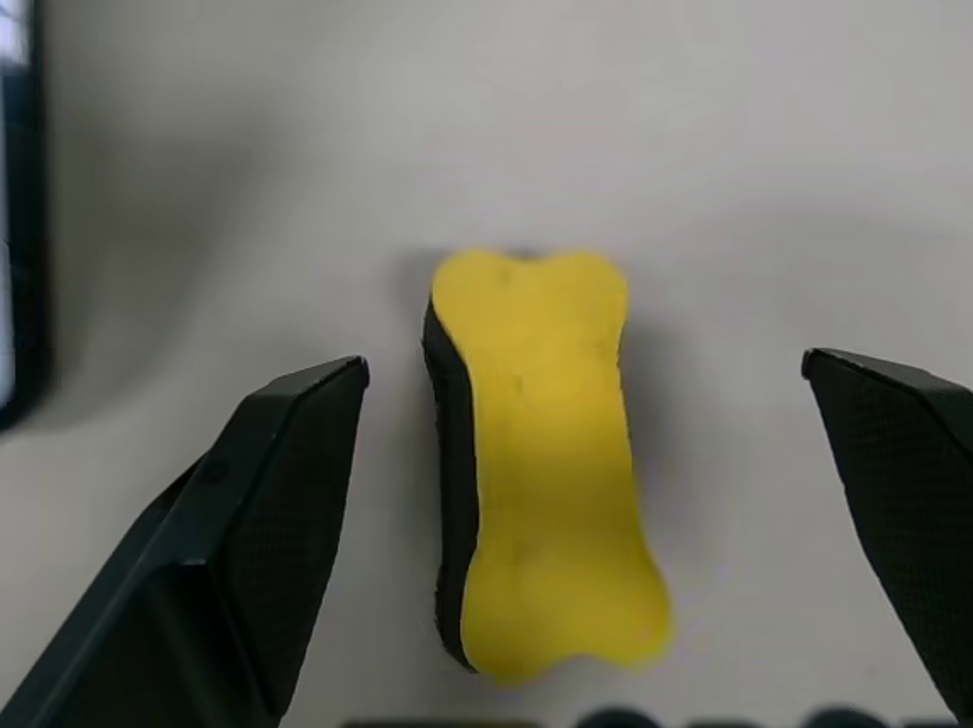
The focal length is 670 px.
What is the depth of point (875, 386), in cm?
8.6
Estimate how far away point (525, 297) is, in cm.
11.7
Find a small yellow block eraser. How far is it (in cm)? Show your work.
Position in the image: (540, 453)
Opposite edges: (505, 254), (559, 660)
Span in the image = √((559 - 505)² + (660 - 254)²) = 410 px
Actual span ≈ 6.5 cm
Depth = focal length · actual span / span in the image = 670 · 6.5 / 410 = 10.6 cm
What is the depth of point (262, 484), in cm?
6.6
